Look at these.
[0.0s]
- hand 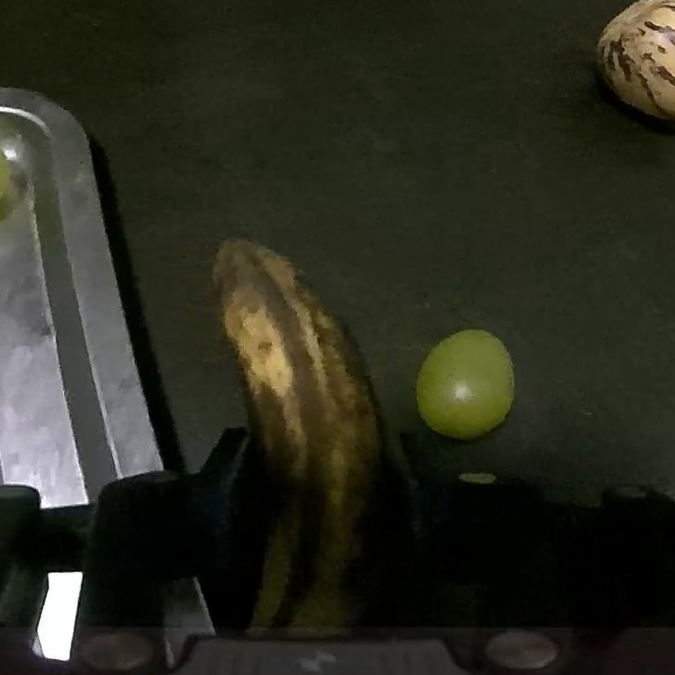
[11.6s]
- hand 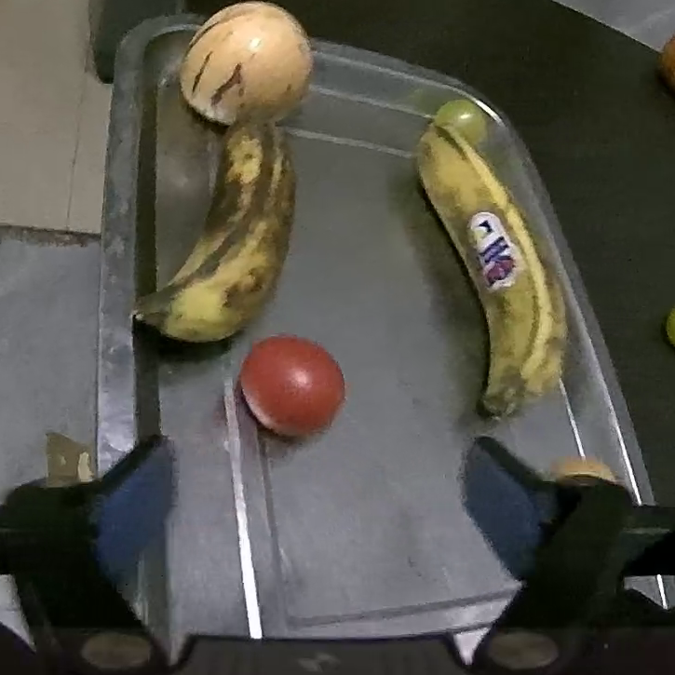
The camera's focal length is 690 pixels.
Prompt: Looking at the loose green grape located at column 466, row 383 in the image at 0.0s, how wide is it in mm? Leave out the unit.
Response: 26

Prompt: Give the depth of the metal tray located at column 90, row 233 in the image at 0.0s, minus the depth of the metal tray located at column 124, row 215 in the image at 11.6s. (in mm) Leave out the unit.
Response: -36

